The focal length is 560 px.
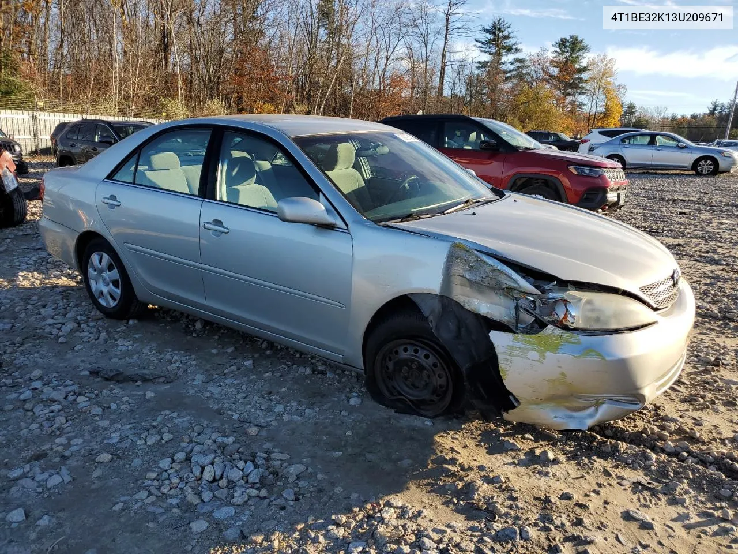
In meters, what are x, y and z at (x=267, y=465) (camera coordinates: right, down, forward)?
(-0.50, 0.93, 2.77)

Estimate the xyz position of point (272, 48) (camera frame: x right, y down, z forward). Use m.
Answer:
(-5.51, -13.02, 32.06)

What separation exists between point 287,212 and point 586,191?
250 inches

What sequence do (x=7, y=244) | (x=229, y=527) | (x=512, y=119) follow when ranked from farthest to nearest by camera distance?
(x=512, y=119), (x=7, y=244), (x=229, y=527)

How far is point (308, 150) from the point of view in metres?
3.52

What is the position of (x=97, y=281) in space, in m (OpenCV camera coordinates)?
(-2.23, 0.04, 4.62)

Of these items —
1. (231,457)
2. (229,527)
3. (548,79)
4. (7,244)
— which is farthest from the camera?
(548,79)

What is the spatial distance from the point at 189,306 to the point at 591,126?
66465mm

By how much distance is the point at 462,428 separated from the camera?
308cm

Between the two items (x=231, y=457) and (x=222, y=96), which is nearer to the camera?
(x=231, y=457)

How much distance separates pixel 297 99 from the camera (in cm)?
3328

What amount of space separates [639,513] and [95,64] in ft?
102

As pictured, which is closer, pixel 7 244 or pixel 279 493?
pixel 279 493

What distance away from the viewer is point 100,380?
3.65m

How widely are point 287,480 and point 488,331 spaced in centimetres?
119

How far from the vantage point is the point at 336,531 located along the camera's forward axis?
2.34 metres

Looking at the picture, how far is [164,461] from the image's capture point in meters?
2.80

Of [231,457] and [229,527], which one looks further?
[231,457]

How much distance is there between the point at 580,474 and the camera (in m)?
2.69

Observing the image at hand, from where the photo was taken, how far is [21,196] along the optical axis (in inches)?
323

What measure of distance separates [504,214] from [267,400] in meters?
1.85

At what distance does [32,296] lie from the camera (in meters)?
5.19

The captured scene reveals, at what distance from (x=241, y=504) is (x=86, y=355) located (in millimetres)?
2142
